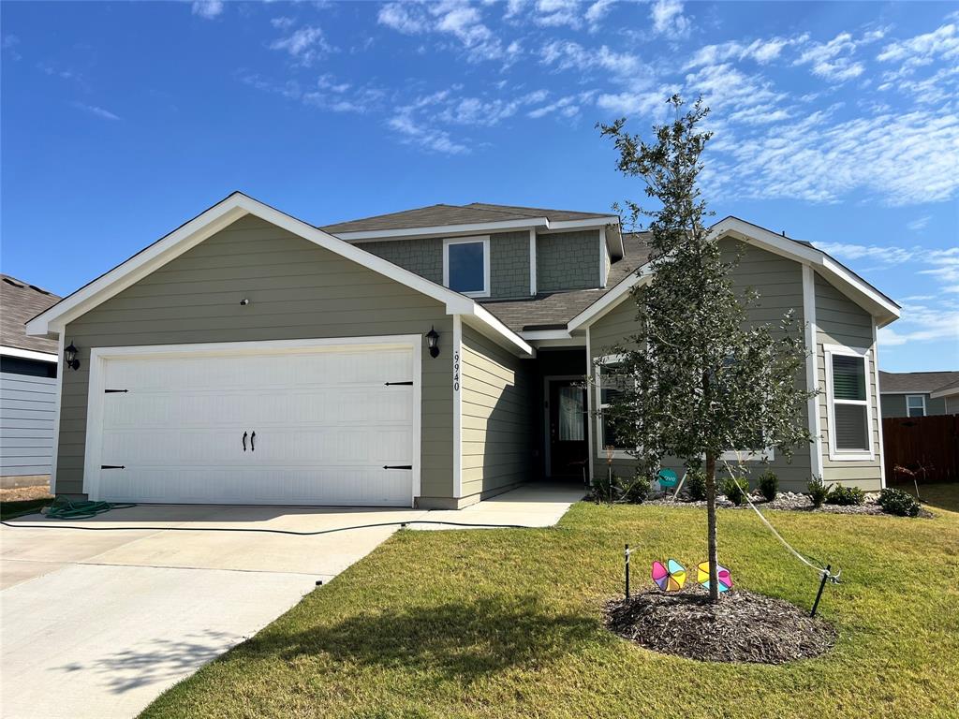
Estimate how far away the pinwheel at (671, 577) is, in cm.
466.0
